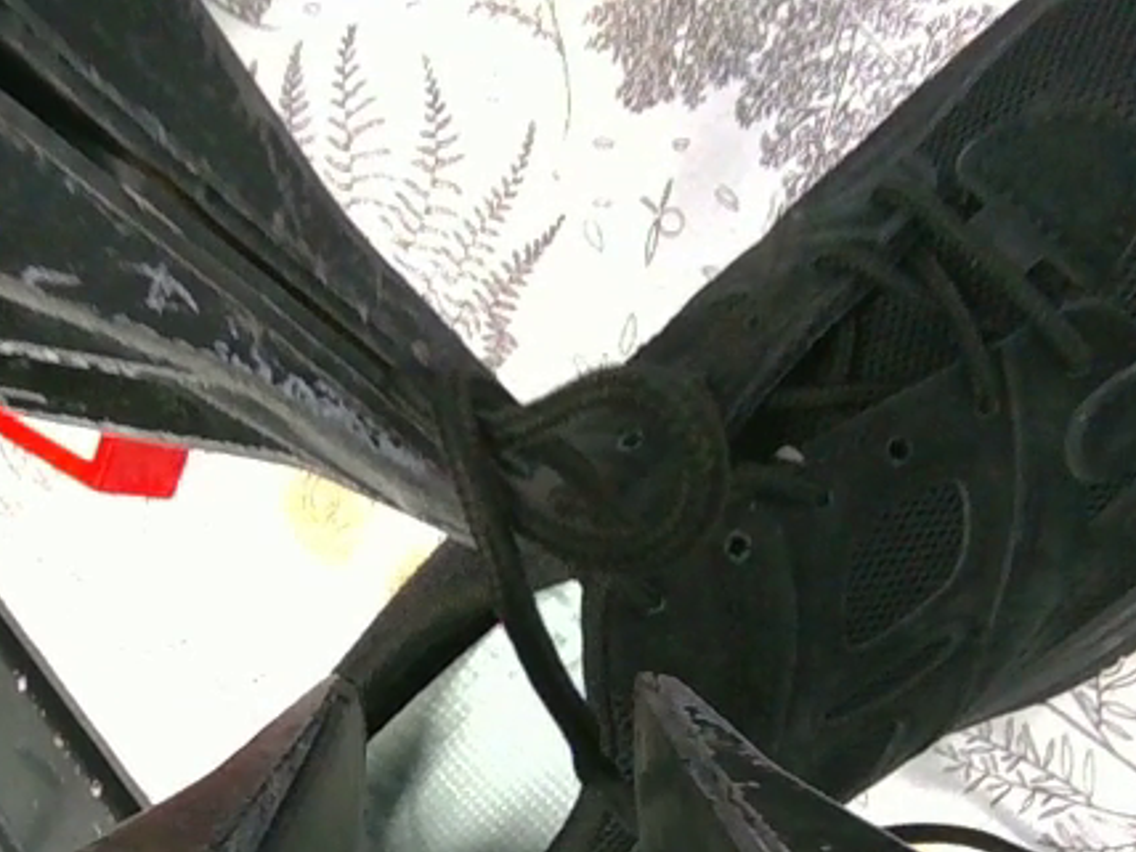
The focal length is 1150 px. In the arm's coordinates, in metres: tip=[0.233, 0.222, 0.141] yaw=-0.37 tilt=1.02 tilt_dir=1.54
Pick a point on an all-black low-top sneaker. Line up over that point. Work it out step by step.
All-black low-top sneaker: pixel (1033, 346)
Where the gripper would land: (610, 683)
Error right in the picture ≈ 0.060 m
Error up in the picture ≈ 0.052 m
Picture right, in the arm's axes = (cos(yaw), sin(yaw)) = (cos(-0.37), sin(-0.37)) = (0.932, -0.362)
Picture up, in the arm's axes = (-sin(yaw), cos(yaw)) = (0.362, 0.932)
Move = error right * picture right + error up * picture up = 0.060 * (0.932, -0.362) + 0.052 * (0.362, 0.932) = (0.075, 0.027) m
New position = tip + move = (0.233, 0.222) + (0.075, 0.027) = (0.308, 0.249) m
Distance to move = sqrt(0.075^2 + 0.027^2) = 0.080 m
Lined up to begin with (within 0.02 m)? 0.080 >= 0.02, so no
